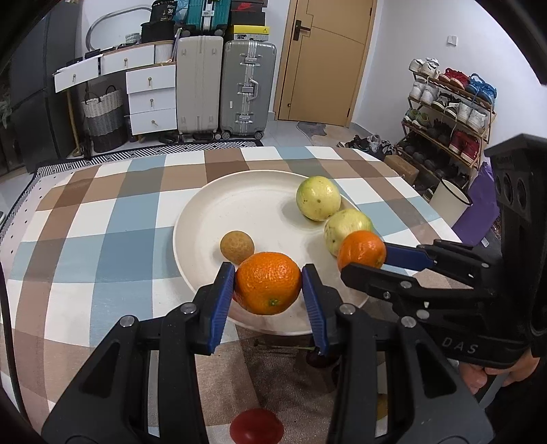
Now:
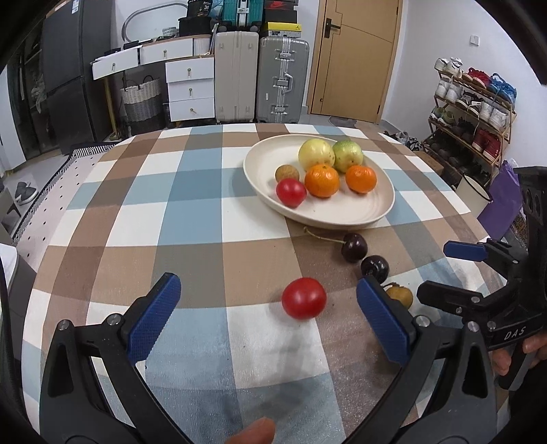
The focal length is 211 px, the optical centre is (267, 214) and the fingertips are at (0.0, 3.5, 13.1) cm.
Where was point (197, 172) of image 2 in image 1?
[128, 234]
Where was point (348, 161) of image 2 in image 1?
[320, 208]
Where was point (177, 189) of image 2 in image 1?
[104, 263]
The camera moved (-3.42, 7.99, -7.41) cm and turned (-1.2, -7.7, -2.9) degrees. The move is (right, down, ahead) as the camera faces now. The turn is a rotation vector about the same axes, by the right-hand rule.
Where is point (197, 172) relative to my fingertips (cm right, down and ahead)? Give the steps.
Same point in image 1: (128, 234)
Lens distortion: too large to triangulate
Depth by eye ≈ 31.8 cm
Right of the camera ≈ -11.1 cm
Down from the camera ≈ -6.7 cm
Offset = (right, down, depth) − fingertips = (-11.1, -6.7, 31.8) − (0.0, 3.5, 13.1) = (-11.1, -10.2, 18.7) cm
Would closing now pinch that exact spot? no
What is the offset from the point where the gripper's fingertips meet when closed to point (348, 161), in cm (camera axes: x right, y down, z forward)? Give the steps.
Same point in image 1: (320, 208)
Lens distortion: too large to triangulate
Depth by eye ≈ 30.7 cm
Right of the camera ≈ 12.7 cm
Down from the camera ≈ -8.3 cm
Offset = (right, down, depth) − fingertips = (12.7, -8.3, 30.7) − (0.0, 3.5, 13.1) = (12.7, -11.8, 17.6) cm
Would closing now pinch that exact spot? no
